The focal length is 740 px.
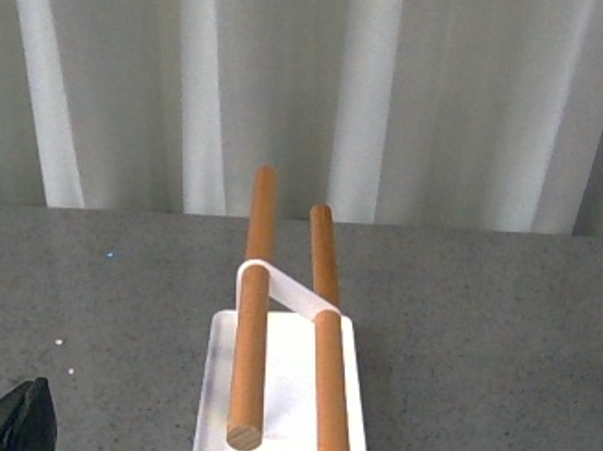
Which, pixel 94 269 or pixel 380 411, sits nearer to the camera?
pixel 380 411

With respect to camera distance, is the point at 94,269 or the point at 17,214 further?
the point at 17,214

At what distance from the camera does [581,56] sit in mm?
624

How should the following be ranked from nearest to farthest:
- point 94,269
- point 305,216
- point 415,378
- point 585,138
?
point 415,378, point 94,269, point 585,138, point 305,216

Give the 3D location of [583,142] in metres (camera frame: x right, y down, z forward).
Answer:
(0.256, -0.075, 0.679)

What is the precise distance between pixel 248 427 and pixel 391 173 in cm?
45.1

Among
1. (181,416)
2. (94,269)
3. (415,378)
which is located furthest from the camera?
(94,269)

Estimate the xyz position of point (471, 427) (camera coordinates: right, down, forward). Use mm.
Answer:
(111, 133, 480)

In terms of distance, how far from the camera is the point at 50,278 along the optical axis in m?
0.607

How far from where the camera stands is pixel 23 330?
541 millimetres

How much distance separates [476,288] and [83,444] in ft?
1.154

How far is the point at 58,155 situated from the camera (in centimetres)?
68.5

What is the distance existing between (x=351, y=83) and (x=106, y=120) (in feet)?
0.751

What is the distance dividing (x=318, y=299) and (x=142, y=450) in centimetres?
15.2

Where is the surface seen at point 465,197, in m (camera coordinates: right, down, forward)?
(0.165, -0.027, 0.751)

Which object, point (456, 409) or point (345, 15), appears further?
point (345, 15)

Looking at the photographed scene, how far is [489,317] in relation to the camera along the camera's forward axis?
1.953 ft

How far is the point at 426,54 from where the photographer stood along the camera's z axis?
2.134 ft

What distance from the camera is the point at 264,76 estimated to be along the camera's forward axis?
66.1 cm

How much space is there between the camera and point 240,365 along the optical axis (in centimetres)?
31.6

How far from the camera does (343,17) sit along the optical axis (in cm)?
64.6

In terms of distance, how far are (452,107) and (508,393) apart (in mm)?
289
